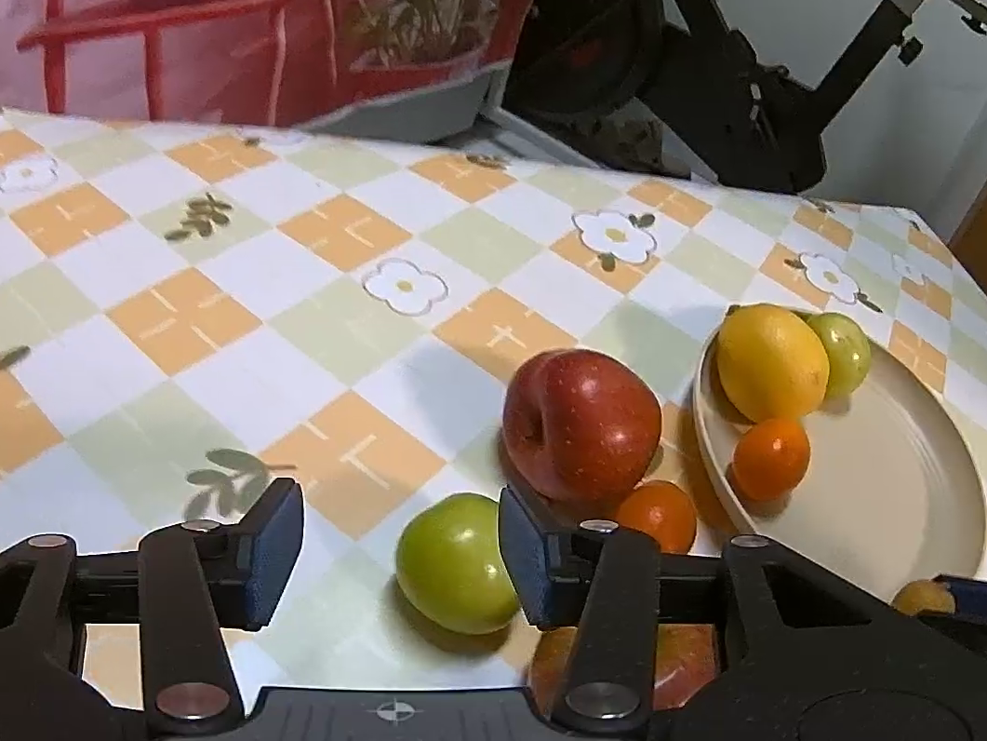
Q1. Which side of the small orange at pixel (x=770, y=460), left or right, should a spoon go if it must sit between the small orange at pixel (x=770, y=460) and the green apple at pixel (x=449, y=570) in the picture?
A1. Left.

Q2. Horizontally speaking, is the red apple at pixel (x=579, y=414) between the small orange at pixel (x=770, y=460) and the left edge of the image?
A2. Yes.

